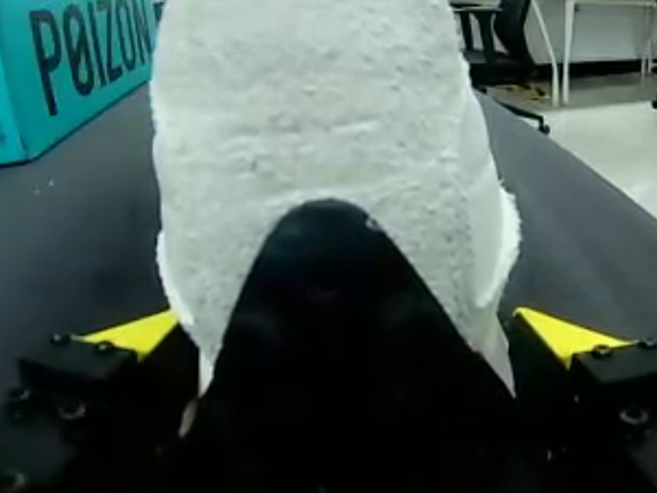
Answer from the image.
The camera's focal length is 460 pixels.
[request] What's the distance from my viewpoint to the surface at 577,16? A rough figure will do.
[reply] 2897 mm
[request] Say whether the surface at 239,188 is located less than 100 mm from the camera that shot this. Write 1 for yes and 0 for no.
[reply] 1
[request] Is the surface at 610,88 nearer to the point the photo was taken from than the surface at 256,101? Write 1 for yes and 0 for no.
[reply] 0
